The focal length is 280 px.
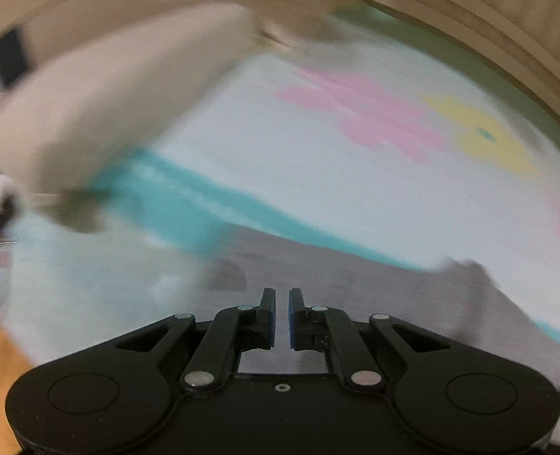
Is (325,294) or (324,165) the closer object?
(325,294)

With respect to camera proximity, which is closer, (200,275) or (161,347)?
(161,347)

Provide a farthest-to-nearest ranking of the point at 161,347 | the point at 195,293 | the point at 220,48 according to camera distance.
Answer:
1. the point at 220,48
2. the point at 195,293
3. the point at 161,347

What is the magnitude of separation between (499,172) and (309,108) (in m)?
0.392

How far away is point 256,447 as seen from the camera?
1.56 inches

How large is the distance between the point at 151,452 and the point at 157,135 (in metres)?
0.361

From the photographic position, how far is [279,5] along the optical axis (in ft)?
1.654

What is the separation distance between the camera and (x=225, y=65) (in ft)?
1.362

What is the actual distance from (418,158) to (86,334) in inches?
18.96

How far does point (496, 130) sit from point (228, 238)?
670 mm

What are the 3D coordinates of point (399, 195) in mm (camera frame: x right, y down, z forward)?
(153, -41, 336)

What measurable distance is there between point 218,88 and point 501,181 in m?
0.530

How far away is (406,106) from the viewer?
0.455 m

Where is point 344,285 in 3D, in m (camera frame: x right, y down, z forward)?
(0.062, 0.055, 0.258)

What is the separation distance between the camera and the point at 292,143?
353 millimetres

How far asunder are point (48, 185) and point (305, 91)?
39.3 centimetres

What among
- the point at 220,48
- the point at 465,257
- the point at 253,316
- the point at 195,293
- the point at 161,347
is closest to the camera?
the point at 161,347

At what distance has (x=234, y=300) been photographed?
24.1 centimetres

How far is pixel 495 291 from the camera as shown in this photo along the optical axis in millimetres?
286

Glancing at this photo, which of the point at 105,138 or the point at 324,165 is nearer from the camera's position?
the point at 105,138

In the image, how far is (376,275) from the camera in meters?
0.268

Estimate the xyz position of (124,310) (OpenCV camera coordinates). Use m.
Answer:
(-0.145, 0.076, 0.225)

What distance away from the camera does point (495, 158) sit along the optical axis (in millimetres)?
439
